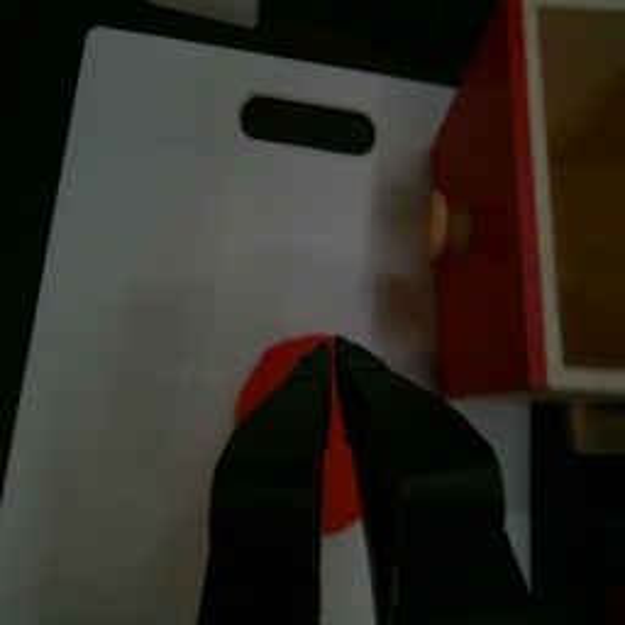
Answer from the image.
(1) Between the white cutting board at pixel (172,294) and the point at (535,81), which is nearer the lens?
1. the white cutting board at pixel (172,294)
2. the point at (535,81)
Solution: 2
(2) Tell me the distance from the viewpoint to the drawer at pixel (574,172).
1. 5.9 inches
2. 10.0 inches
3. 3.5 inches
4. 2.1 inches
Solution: 2
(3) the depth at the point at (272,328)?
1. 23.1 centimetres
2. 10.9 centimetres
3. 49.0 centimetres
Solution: 1
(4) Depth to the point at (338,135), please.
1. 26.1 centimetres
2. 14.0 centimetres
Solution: 1
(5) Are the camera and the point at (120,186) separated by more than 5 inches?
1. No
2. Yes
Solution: 2
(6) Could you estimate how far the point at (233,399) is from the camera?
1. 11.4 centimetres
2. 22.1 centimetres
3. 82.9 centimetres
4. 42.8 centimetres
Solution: 2
